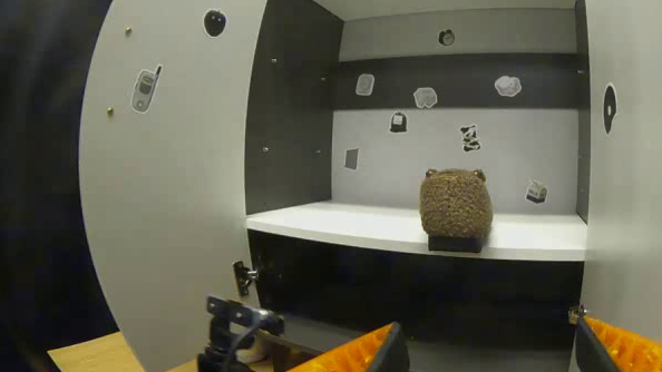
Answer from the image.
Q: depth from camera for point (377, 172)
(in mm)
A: The z-distance from the camera to point (377, 172) is 719 mm.
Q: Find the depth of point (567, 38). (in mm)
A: From where the picture was taken, point (567, 38) is about 496 mm away.
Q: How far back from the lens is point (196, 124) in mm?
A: The camera sees point (196, 124) at a depth of 444 mm.
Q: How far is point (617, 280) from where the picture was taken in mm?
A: The depth of point (617, 280) is 183 mm.
